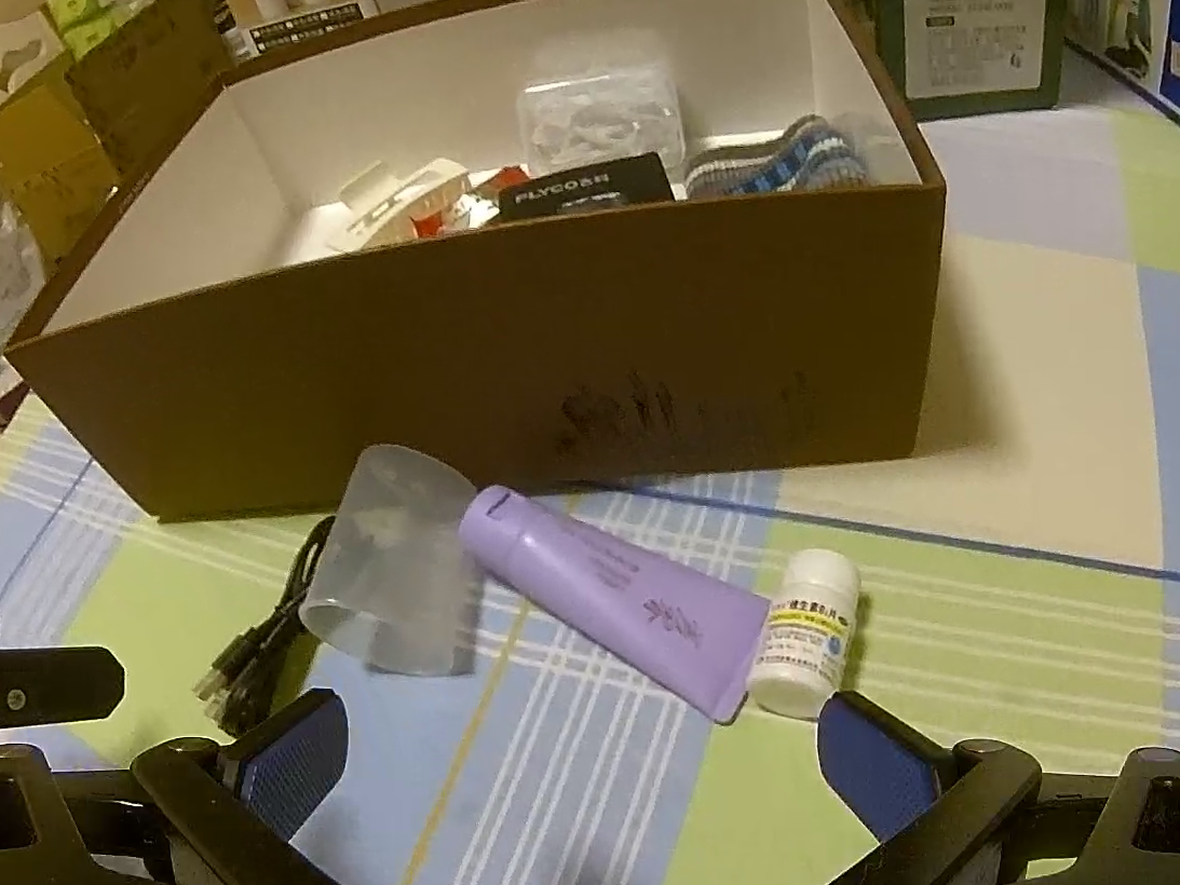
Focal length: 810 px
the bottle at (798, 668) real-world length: 2.1 inches
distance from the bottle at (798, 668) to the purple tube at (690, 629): 1.6 inches
